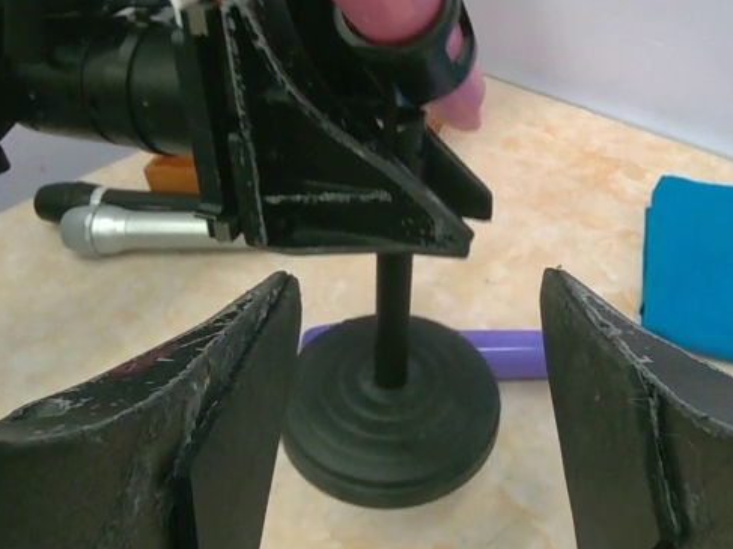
<question>How much jaw opening does the stand seen at <392, 424> require? (Unit: m)</question>
<answer>0.107 m.</answer>
<question>Is the stand seen at <392, 424> farther from the camera than the purple microphone, or is it the other way around?</question>
<answer>The purple microphone.</answer>
